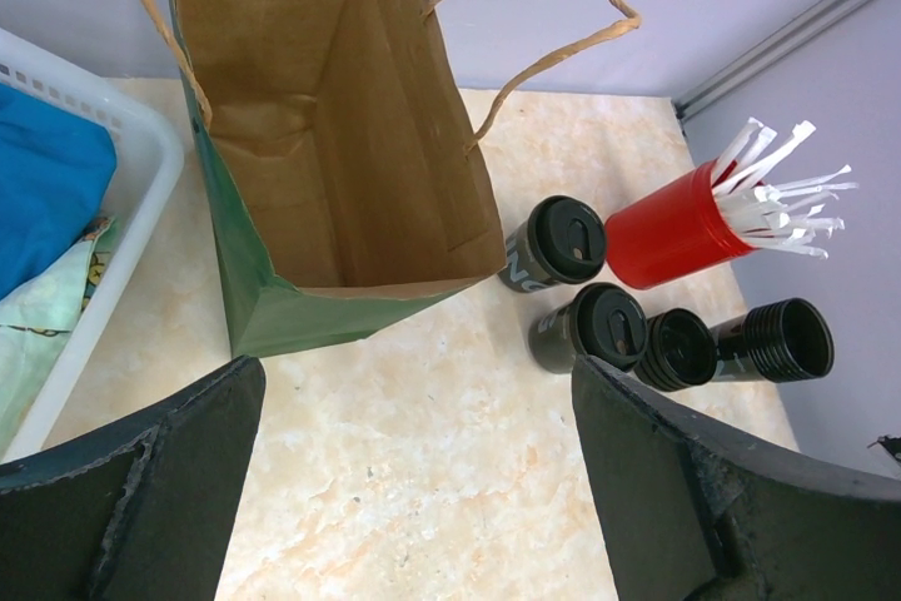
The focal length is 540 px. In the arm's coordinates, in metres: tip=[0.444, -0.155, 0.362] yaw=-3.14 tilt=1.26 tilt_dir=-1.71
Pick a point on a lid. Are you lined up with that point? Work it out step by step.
Lid: at (571, 232)
Spot straight below the gripper: (247, 459)
Offset right in the image ~ 0.261 m
Offset up in the image ~ 0.210 m
Image right, in the arm's axes = (cos(yaw), sin(yaw)) = (cos(-3.14), sin(-3.14)) = (-1.000, -0.002)
Image up, in the arm's axes = (-sin(yaw), cos(yaw)) = (0.002, -1.000)
Move = offset right * image right + offset up * image up = 0.261 * (-1.000, -0.002) + 0.210 * (0.002, -1.000) = (-0.261, -0.211) m
New position = tip + move = (0.444, -0.155) + (-0.261, -0.211) = (0.183, -0.366) m
Distance to move = sqrt((-0.261)**2 + (-0.211)**2) = 0.336 m
Lined up (within 0.02 m)? 0.336 >= 0.02, so no
